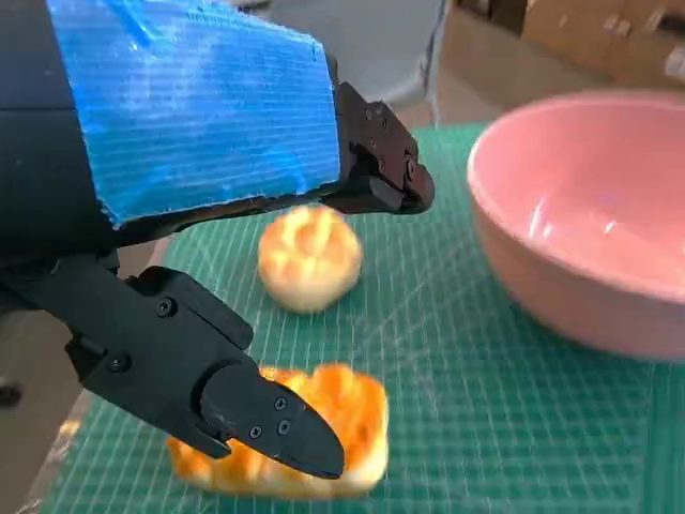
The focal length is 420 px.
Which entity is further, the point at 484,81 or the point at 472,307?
the point at 484,81

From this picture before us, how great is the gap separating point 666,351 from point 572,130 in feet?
0.550

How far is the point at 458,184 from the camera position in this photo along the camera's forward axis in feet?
1.296

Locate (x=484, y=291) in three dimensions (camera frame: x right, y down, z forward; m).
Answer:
(0.102, 0.023, 0.299)

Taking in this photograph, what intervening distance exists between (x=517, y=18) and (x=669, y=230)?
8.811 feet

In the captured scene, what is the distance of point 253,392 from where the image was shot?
0.302ft

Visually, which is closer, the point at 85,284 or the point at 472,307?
the point at 85,284

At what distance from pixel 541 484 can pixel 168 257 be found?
30.7 cm

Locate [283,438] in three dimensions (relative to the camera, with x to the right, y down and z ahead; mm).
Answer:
(-14, 42, 99)

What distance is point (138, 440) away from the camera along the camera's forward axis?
0.785ft

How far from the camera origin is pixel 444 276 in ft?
1.025

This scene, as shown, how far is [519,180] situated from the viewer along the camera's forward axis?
30.0 centimetres

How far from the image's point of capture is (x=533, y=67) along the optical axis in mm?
2182

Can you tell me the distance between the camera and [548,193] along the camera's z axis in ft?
1.037

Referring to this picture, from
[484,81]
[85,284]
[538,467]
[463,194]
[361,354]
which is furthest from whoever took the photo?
[484,81]

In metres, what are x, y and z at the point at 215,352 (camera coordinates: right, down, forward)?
(-0.026, 0.019, 0.088)

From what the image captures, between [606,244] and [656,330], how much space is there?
0.129 metres

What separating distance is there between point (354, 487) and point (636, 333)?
0.152m

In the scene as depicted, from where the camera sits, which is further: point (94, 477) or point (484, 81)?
point (484, 81)

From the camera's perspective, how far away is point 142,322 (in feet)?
0.253

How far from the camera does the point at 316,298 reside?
0.923ft

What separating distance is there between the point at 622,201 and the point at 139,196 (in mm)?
348

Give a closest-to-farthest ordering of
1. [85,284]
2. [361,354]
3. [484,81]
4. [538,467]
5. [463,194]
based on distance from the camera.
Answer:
1. [85,284]
2. [538,467]
3. [361,354]
4. [463,194]
5. [484,81]
